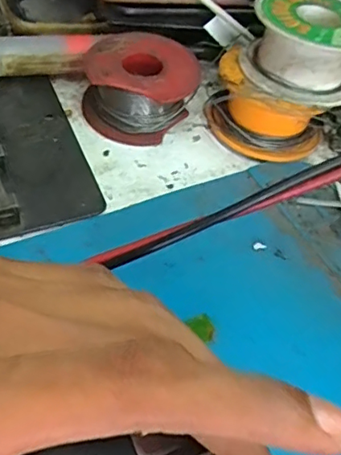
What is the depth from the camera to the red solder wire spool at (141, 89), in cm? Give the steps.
Opposite edges: (84, 74), (201, 74)
True span parallel to the image plane ≈ 5.4 cm
Apparent span = 201 − 84 = 117 px
Focal length ≈ 550 px
Depth = focal length × true span / apparent span = 550 × 5.4 / 117 = 25.4 cm
